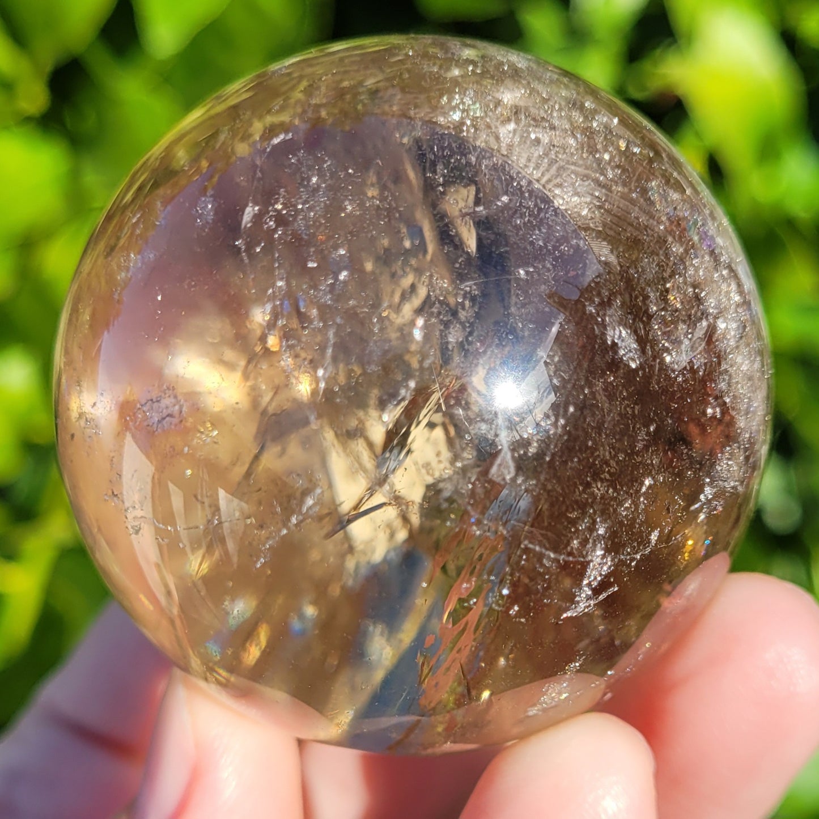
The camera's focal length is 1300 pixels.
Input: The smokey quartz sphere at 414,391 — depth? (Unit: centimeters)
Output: 10 centimeters
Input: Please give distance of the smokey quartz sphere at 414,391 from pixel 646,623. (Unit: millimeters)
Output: 30 millimeters
